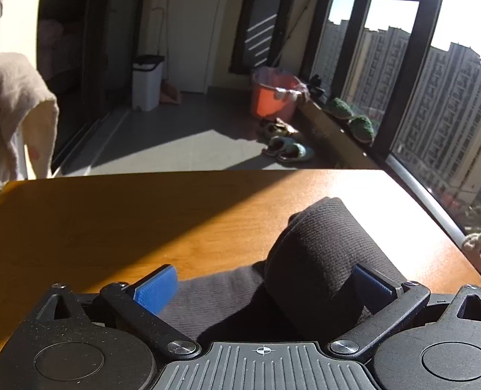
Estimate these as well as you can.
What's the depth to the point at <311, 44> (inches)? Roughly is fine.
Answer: approx. 87 inches
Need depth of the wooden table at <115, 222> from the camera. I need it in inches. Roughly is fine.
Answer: approx. 10 inches
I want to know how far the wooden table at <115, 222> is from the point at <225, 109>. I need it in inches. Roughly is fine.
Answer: approx. 78 inches
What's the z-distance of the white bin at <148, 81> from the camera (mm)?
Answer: approx. 1747 millimetres
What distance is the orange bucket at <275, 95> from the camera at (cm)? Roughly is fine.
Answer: approx. 187 centimetres
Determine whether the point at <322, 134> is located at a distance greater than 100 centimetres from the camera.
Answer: yes
